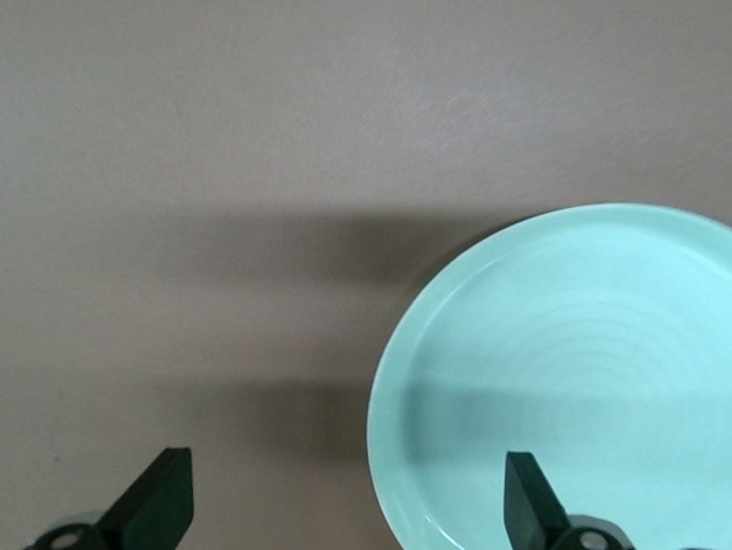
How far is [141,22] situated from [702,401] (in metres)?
0.27

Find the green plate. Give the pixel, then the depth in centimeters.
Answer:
(612,379), 21.4 centimeters

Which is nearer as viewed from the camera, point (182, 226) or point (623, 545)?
point (623, 545)

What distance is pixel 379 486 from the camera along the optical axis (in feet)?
0.73

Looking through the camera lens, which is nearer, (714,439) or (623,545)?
(623,545)

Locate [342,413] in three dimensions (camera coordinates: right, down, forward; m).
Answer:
(-0.010, 0.060, 0.231)

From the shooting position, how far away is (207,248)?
0.731ft

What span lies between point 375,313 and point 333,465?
2.81 inches

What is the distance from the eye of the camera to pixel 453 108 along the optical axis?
0.670 ft

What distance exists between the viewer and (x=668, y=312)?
0.21 m

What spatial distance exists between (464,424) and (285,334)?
0.09 m

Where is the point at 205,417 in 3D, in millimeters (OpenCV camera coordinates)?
(-70, 63, 236)

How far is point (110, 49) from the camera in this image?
212 mm

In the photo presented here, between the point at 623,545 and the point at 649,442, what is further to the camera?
the point at 649,442

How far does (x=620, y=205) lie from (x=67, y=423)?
0.25 meters

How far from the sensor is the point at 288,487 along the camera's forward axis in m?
0.24

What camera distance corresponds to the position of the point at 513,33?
0.648 feet

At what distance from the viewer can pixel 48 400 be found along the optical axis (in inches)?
9.50
